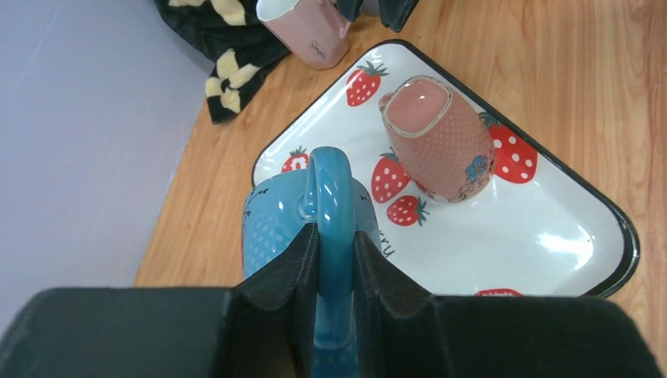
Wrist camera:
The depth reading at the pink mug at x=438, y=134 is 24.2 cm.
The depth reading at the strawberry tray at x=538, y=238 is 27.1 cm.
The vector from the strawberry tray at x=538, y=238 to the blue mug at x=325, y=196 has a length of 21.8 cm.
